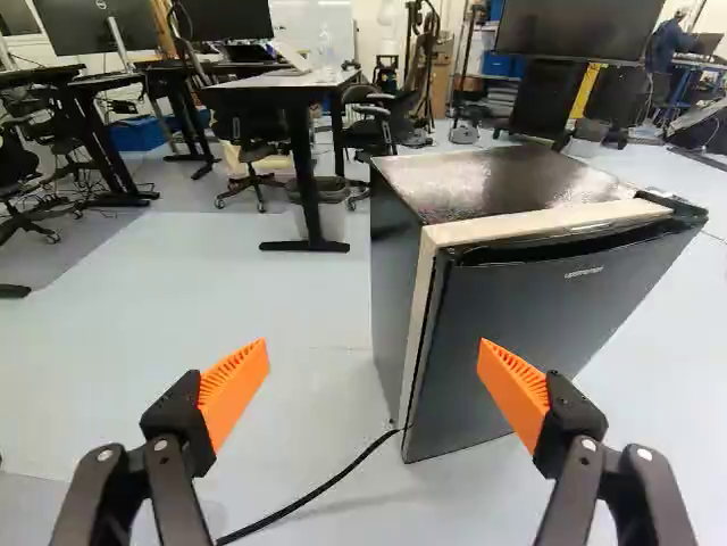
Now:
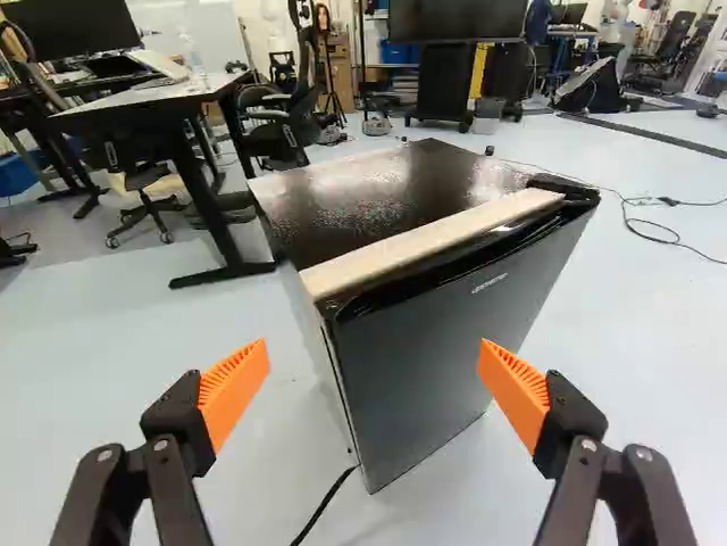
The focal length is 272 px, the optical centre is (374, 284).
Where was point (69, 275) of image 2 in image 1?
[182, 224]
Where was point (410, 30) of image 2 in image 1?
[519, 43]
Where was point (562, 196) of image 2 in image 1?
[670, 210]
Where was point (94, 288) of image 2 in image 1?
[201, 237]
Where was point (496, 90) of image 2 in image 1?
[602, 113]
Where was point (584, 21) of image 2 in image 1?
[716, 52]
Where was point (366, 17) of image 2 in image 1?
[475, 28]
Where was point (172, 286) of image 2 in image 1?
[261, 248]
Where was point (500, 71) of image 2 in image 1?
[609, 94]
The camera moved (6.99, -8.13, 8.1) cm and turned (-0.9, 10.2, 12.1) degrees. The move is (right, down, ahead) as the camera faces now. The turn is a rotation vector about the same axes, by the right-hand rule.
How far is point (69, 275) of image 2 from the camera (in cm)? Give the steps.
Match in image 1: (182, 224)
Lens distortion: too large to triangulate
Depth by eye ~ 167.6 cm
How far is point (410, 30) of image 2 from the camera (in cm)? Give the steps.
Match in image 1: (519, 43)
Lens distortion: small
With the camera's turn undone = (519, 43) rotated by (0.9, -10.2, -12.1) degrees = (413, 31)
Parallax in x = 413 - 410 = 3 px, too small to triangulate
Depth by eye ~ 329.2 cm
